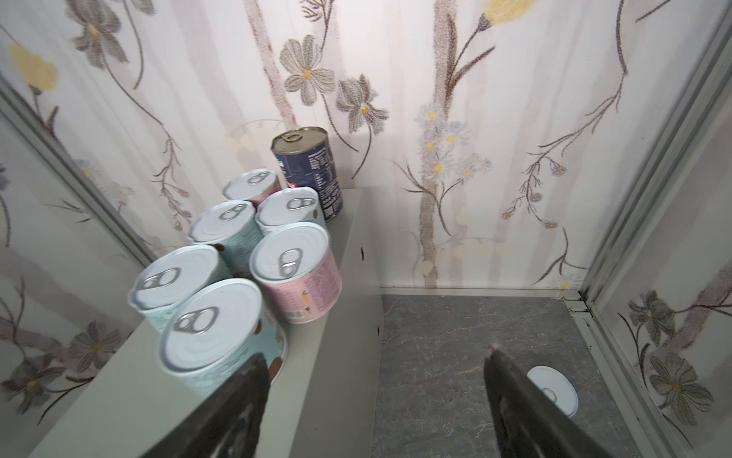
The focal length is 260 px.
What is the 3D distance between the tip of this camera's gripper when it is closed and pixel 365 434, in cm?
41.6

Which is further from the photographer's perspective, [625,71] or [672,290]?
[672,290]

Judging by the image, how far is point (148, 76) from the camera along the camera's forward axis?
1.562 ft

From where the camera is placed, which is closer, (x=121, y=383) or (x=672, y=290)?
(x=121, y=383)

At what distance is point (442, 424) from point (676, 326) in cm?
43.3

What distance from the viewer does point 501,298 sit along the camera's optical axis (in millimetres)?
644

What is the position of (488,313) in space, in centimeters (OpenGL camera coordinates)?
(26.8, -20.8, -61.8)

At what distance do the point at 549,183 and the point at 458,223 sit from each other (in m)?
0.191

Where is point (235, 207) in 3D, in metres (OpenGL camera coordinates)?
(-0.174, 0.014, -0.319)

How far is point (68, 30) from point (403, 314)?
815 millimetres

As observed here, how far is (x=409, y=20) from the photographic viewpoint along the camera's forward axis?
39.2 cm

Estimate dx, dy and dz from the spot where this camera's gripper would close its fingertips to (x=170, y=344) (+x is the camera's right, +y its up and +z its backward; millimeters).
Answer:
(-150, -35, -95)

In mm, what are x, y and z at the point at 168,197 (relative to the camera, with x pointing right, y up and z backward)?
(-515, 53, -640)

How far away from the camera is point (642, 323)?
51.0 centimetres

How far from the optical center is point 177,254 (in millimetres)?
265

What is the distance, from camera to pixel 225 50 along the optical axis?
17.37 inches

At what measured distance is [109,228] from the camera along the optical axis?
67.3cm

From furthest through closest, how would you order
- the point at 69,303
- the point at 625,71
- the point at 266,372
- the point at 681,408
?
1. the point at 69,303
2. the point at 681,408
3. the point at 625,71
4. the point at 266,372

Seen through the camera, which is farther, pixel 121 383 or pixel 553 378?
pixel 553 378

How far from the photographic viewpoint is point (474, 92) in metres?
0.440

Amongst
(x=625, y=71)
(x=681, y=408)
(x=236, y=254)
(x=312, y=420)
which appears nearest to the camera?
(x=312, y=420)

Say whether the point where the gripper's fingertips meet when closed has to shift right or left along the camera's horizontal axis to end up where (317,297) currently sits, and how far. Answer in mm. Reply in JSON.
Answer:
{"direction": "left", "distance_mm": 54}

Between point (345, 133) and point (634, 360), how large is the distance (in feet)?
2.396

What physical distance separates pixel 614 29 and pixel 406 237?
0.479 m

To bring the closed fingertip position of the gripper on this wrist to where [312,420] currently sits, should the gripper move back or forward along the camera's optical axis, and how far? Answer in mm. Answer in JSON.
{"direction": "forward", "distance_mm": 122}

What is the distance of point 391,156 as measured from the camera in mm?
523

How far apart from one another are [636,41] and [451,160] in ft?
0.979
